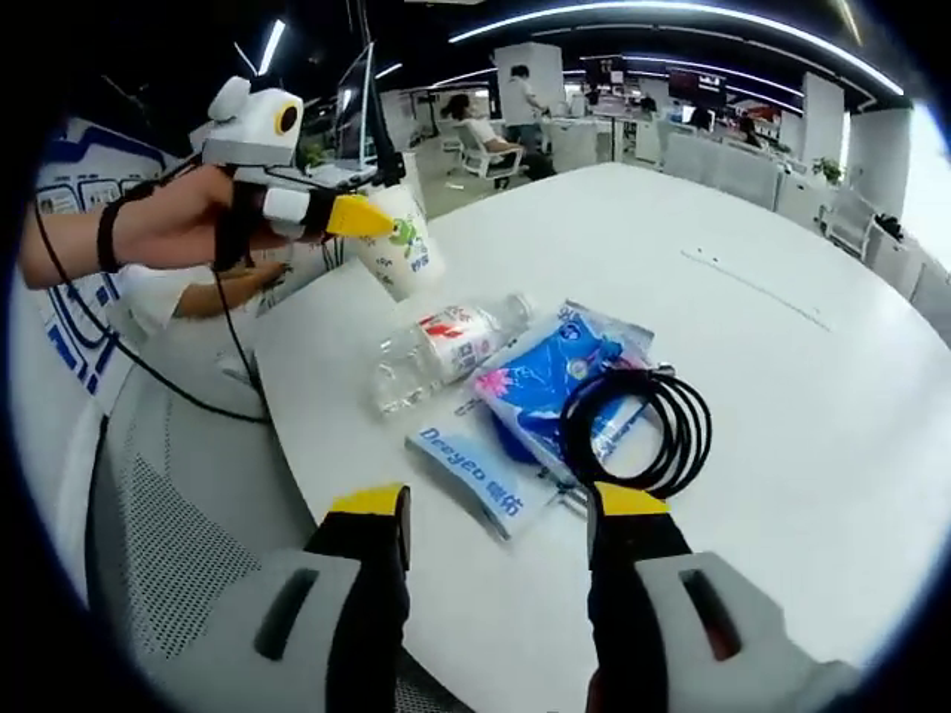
**Question:** How wide is the bottle from the gripper's point of view in centimetres?
**Answer:** 5.9

**Question:** Compute the real length of the bottle. [centimetres]
**Answer:** 16.4

**Question:** What's the length of the vector from the white paper cup at column 404, row 259 to the blue tissue packet at column 526, row 382 in centimetres?
**Answer:** 13.4

**Question:** Distance of the blue tissue packet at column 526, row 382 from the lens in centimetres?
**Answer:** 25.0

